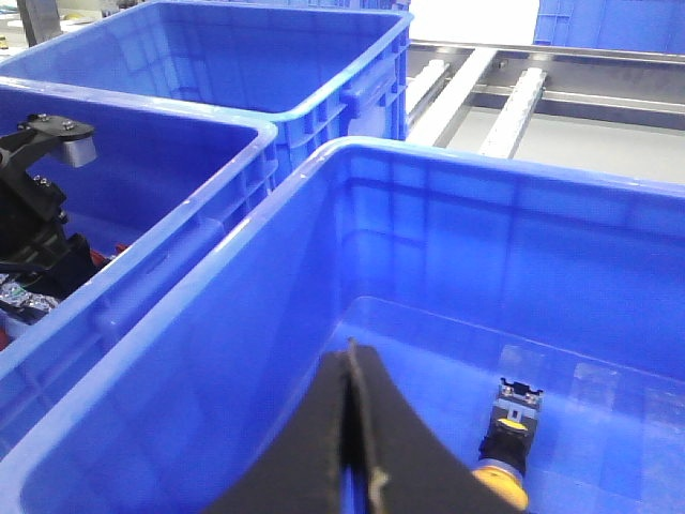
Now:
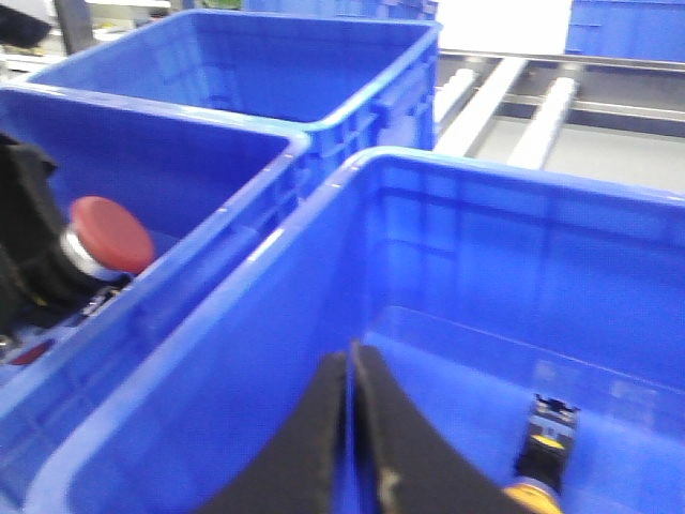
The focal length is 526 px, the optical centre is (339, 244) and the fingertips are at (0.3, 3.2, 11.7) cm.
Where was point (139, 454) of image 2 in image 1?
[98, 452]
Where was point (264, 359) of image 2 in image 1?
[232, 352]
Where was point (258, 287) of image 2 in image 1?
[223, 279]
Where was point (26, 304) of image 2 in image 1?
out of view
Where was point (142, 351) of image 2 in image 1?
[103, 347]
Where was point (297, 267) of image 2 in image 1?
[264, 258]
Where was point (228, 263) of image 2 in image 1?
[193, 256]
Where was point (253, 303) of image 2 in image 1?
[218, 295]
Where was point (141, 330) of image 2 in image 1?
[102, 325]
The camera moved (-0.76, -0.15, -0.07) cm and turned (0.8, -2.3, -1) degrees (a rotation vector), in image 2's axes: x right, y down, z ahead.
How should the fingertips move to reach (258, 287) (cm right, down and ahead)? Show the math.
Match in image 1: (223, 279)
Lens distortion: small
With the camera's turn undone = (223, 279) rotated by (-0.8, 2.3, 1) degrees = (244, 284)
Disparity in x = 244 - 258 = -14 px
Pixels from centre = 244 - 339 = -95 px
Depth = (focal length * move right - pixels from centre * move ahead) / disparity = (526 * (-0.76) - (-95) * (-0.07)) / (-14) = (-399.76 - 6.65) / (-14) = -406.41 / (-14) = 29.0 cm
Right of the camera = (x - centre x) * depth / focal length = (258 - 339) * 29.0 / 526 = -4.5 cm
Down from the camera = (y - centre y) * depth / focal length = (287 - 244) * 29.0 / 526 = 2.4 cm
From the fingertips = (right, down, depth) - fingertips = (-4.5, 2.4, 29.0) - (0.3, 3.2, 11.7) = (-4.8, -0.8, 17.3) cm
Between the fingers? no
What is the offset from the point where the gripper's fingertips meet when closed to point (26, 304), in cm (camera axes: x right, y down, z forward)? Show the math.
Match in image 1: out of view, so can't triangulate
Depth ~ 21.8 cm
Right of the camera ~ -12.8 cm
Down from the camera ~ 2.5 cm
From the fingertips = (right, down, depth) - fingertips = (-12.8, 2.5, 21.8) - (0.3, 3.2, 11.7) = (-13.1, -0.7, 10.1) cm
Between the fingers? no
